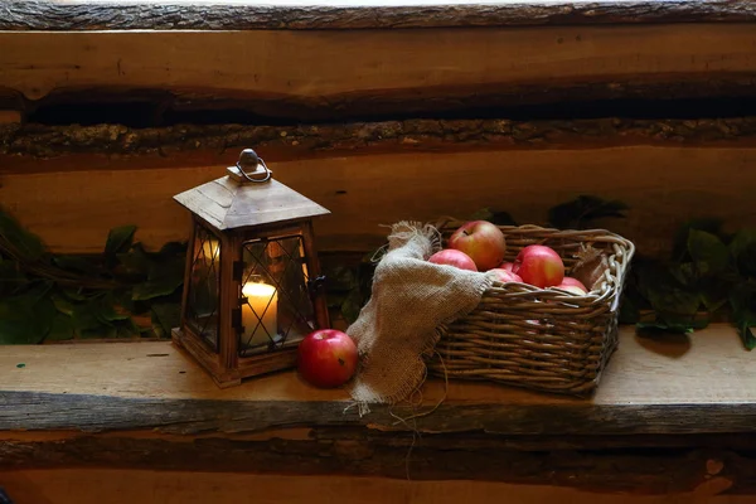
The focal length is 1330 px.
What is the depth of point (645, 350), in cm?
182.9
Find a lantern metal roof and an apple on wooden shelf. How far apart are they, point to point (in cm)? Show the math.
Lantern metal roof: pixel (247, 198), depth ~ 168.5 cm
Apple on wooden shelf: pixel (326, 358), depth ~ 170.4 cm
Offset in the image plane ~ 22.7 cm
Depth offset = 170.4 - 168.5 = 1.9 cm
Total distance = sqrt(offset in the image plane**2 + depth offset**2) = sqrt(22.7**2 + 1.9**2) = 22.8 cm
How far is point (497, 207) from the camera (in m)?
1.956
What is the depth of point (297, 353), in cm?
173.8
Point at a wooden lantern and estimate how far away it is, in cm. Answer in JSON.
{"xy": [248, 272], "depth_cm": 168.9}
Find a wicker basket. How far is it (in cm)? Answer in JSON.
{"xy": [539, 318], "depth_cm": 166.6}
